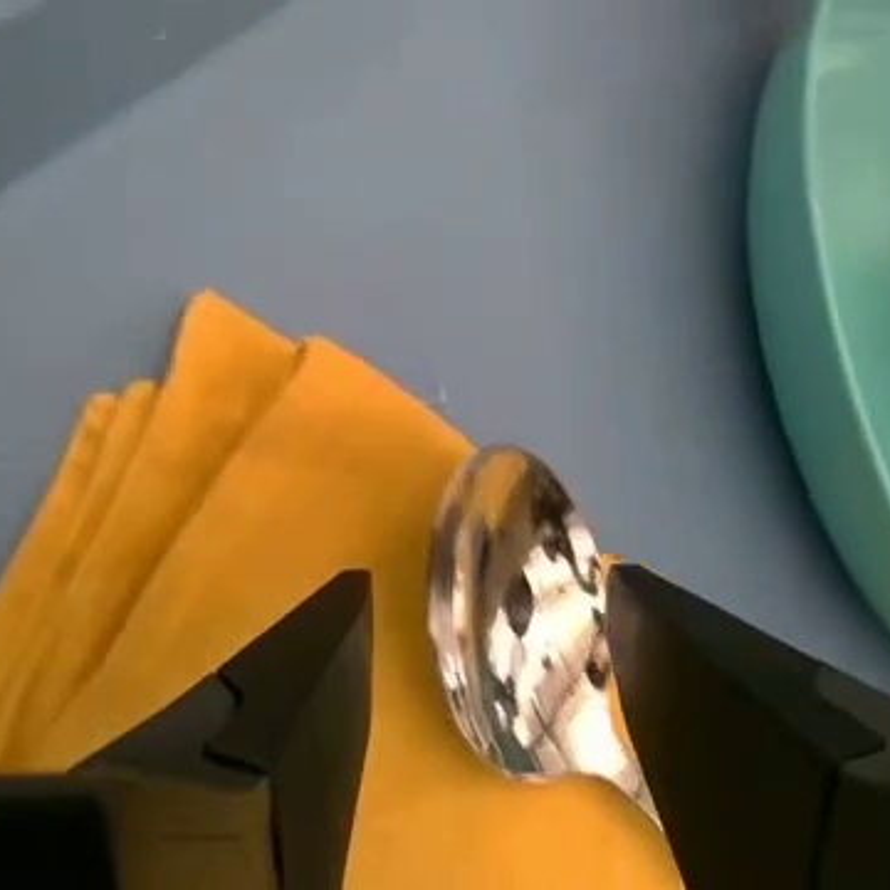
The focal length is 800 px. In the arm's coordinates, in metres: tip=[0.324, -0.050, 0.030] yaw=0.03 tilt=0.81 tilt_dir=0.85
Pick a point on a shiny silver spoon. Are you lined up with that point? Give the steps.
Shiny silver spoon: pixel (515, 557)
Spot straight below the gripper: (449, 595)
Offset right in the image ≈ 0.011 m
Offset up in the image ≈ 0.007 m
Image right, in the arm's axes = (cos(yaw), sin(yaw)) = (cos(0.03), sin(0.03)) = (1.000, 0.030)
Image up, in the arm's axes = (-sin(yaw), cos(yaw)) = (-0.030, 1.000)
Move = offset right × image right + offset up × image up = 0.011 × (1.000, 0.030) + 0.007 × (-0.030, 1.000) = (0.011, 0.007) m
Goal = tip + move = (0.324, -0.050) + (0.011, 0.007) = (0.335, -0.043) m
Distance to move = √(0.011² + 0.007²) = 0.013 m
Lined up (within 0.02 m)? 0.013 < 0.02, so yes
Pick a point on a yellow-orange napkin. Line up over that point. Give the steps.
Yellow-orange napkin: pixel (250, 473)
Spot straight below the gripper: (449, 595)
Offset right in the image ≈ -0.025 m
Offset up in the image ≈ 0.018 m
Image right, in the arm's axes = (cos(yaw), sin(yaw)) = (cos(0.03), sin(0.03)) = (1.000, 0.030)
Image up, in the arm's axes = (-sin(yaw), cos(yaw)) = (-0.030, 1.000)
Move = offset right × image right + offset up × image up = -0.025 × (1.000, 0.030) + 0.018 × (-0.030, 1.000) = (-0.026, 0.017) m
Goal = tip + move = (0.324, -0.050) + (-0.026, 0.017) = (0.298, -0.033) m
Distance to move = √((-0.026)² + 0.017²) = 0.031 m
Already lined up (within 0.02 m)? 0.031 ≥ 0.02, so no
